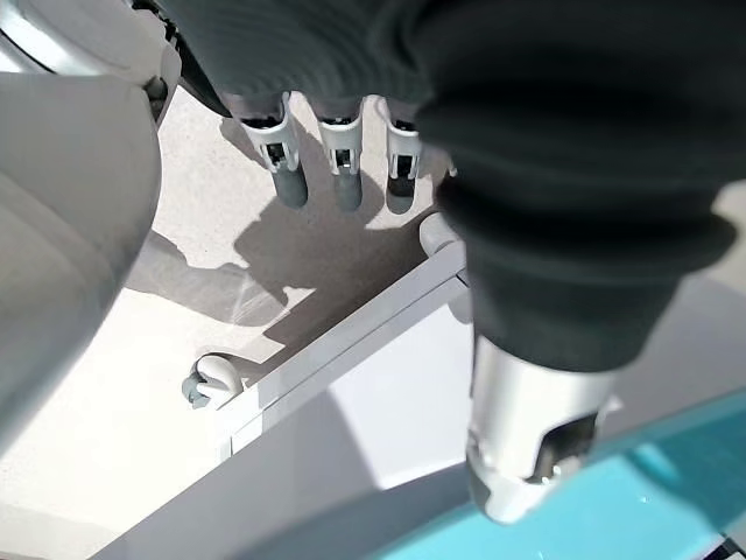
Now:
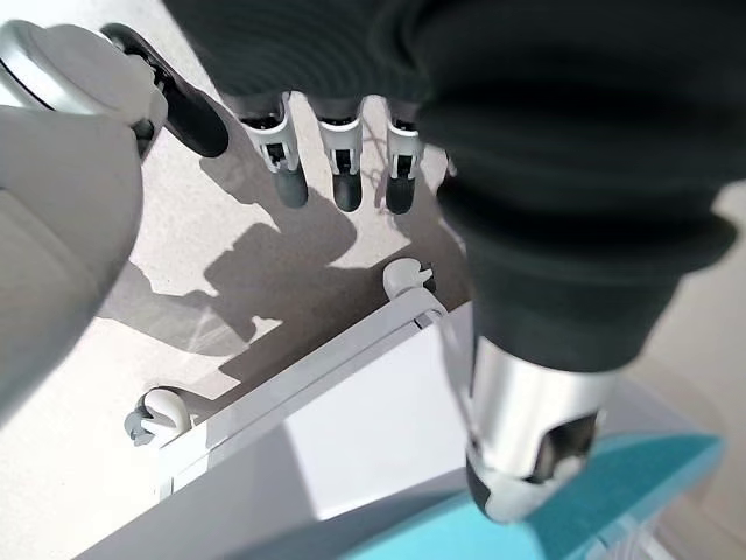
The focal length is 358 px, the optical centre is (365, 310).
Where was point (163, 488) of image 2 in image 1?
[223, 447]
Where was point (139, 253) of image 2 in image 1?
[174, 224]
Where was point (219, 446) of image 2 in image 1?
[271, 406]
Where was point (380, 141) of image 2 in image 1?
hidden
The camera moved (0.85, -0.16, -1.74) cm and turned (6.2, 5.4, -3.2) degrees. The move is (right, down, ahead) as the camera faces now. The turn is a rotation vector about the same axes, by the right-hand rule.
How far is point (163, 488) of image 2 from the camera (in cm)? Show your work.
Same point in image 1: (223, 447)
Lens distortion: small
With the camera's turn undone = (223, 447) rotated by (-6.2, -5.4, 3.2) degrees = (164, 491)
Parallax in y = 491 - 488 = 3 px, too small to triangulate
Depth ≈ 63.4 cm
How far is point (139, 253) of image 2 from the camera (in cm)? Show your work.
Same point in image 1: (174, 224)
Lens distortion: small
With the camera's turn undone = (174, 224) rotated by (-6.2, -5.4, 3.2) degrees = (137, 249)
Parallax in y = 249 - 253 = -4 px, too small to triangulate
Depth ≈ 66.8 cm
